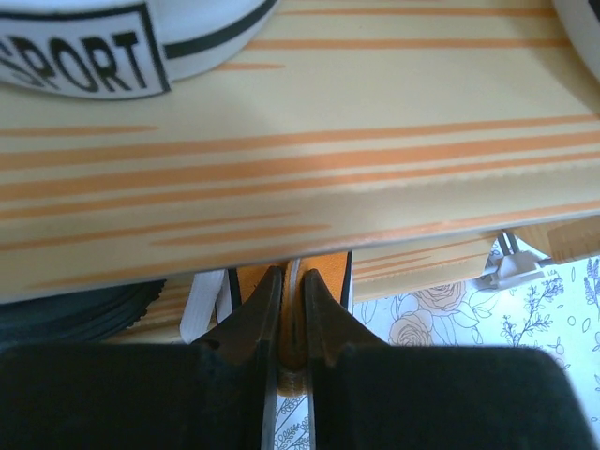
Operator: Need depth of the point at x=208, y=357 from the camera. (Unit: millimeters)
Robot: Approximately 33 mm.
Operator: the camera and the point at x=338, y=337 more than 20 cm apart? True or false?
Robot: False.
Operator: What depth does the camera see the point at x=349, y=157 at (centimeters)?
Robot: Approximately 6.1 cm.
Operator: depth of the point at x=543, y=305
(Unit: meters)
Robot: Approximately 0.237 m.
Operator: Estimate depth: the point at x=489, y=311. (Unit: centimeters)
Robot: Approximately 22.7 cm.
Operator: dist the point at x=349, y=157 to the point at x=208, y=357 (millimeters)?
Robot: Approximately 40 mm.
